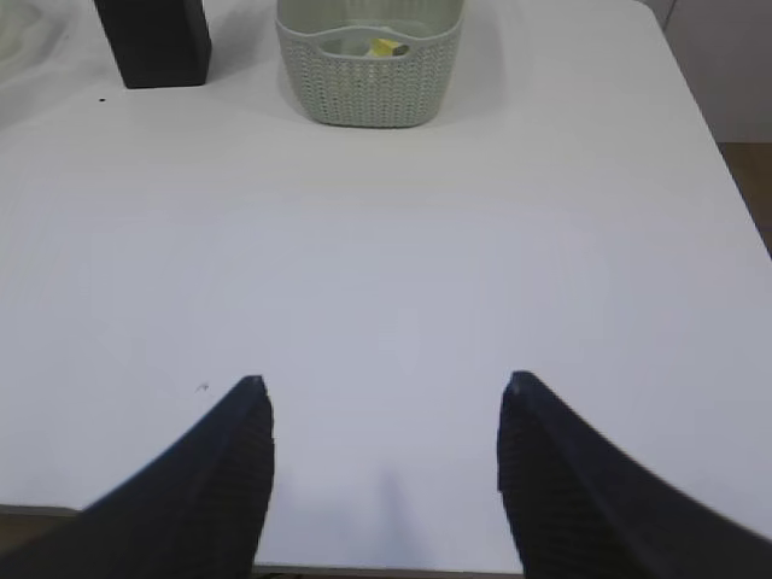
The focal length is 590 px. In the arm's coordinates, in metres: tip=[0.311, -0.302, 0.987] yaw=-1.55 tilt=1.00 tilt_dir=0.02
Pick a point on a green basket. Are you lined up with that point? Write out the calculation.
Green basket: at (370, 66)
Going straight down, the gripper lands at: (374, 547)
Gap right in the picture: about -0.001 m
Gap up in the picture: about 0.338 m
Picture right, in the arm's axes = (cos(yaw), sin(yaw)) = (cos(-1.55), sin(-1.55)) = (0.021, -1.000)
Picture up, in the arm's axes = (-sin(yaw), cos(yaw)) = (1.000, 0.021)
Move = gap right * picture right + gap up * picture up = -0.001 * (0.021, -1.000) + 0.338 * (1.000, 0.021) = (0.338, 0.008) m
New position = tip + move = (0.311, -0.302) + (0.338, 0.008) = (0.649, -0.294) m
Length of the move = sqrt(0.338^2 + 0.008^2) = 0.338 m
Lined up (within 0.02 m)? 0.338 >= 0.02, so no
